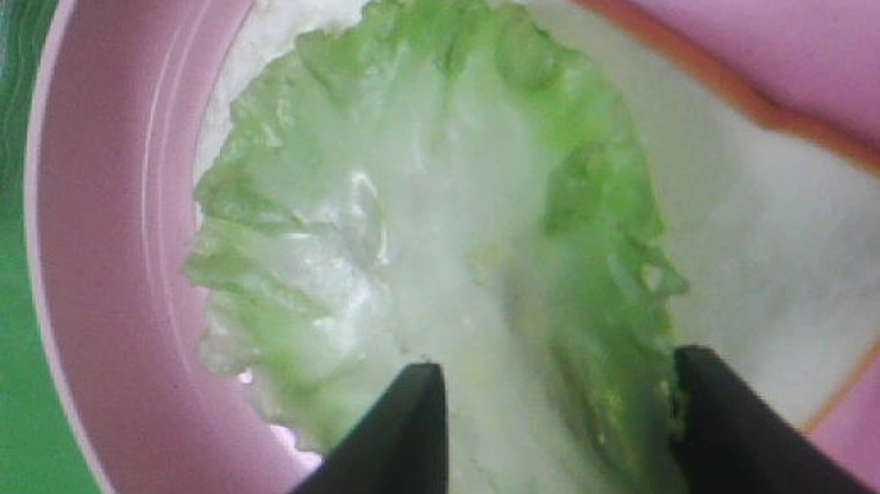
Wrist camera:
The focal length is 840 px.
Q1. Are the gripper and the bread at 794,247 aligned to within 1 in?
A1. no

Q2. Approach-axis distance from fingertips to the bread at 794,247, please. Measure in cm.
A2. It's 3.6 cm.

